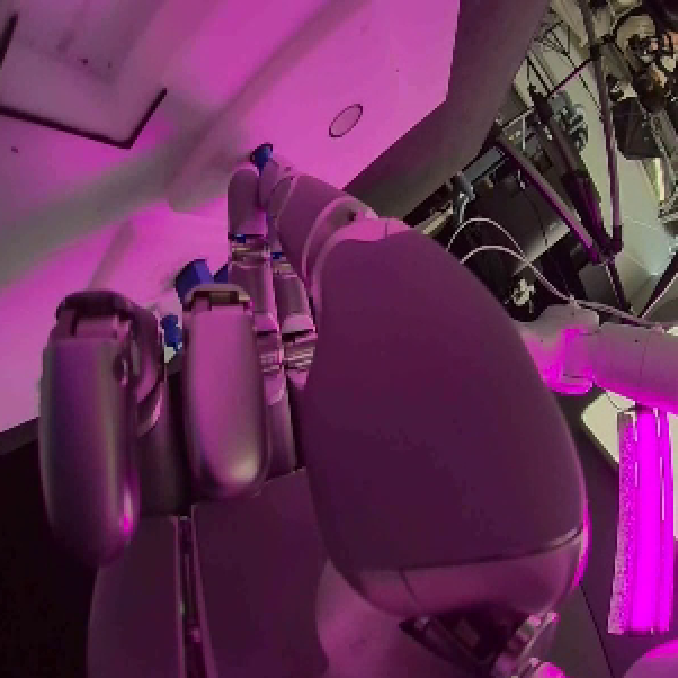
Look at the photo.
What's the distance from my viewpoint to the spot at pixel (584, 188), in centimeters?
51.6 centimeters
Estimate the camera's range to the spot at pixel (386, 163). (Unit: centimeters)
27.5 centimeters
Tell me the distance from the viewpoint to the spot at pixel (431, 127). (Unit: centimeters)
26.2 centimeters
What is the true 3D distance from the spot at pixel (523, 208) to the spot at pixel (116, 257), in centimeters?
157.5 centimeters
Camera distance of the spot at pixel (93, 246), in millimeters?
105 millimeters
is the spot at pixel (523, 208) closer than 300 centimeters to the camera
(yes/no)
yes
